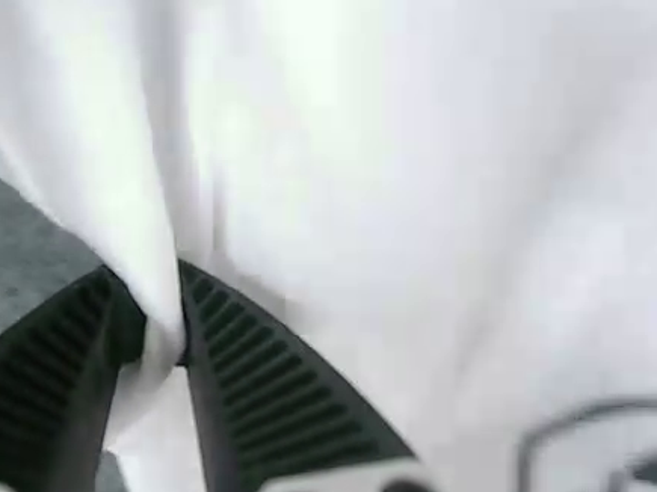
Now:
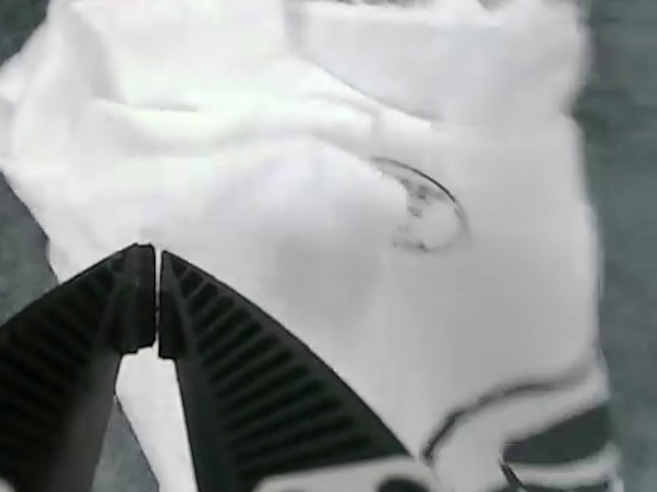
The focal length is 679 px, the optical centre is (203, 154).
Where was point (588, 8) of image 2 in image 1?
out of view
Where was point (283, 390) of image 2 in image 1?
on the gripper
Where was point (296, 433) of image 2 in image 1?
on the gripper
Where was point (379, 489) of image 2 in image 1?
on the gripper
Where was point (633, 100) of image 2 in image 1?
out of view
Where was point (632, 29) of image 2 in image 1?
out of view
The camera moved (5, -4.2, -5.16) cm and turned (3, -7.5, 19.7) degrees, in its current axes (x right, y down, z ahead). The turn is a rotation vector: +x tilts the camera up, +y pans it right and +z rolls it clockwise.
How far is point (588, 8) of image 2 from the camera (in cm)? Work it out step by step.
Same point in image 1: out of view, so can't triangulate
Depth by eye ≈ 14.5 cm
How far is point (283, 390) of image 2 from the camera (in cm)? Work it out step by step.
Same point in image 1: it moves with the camera, so can't triangulate
Depth by eye ≈ 9.4 cm
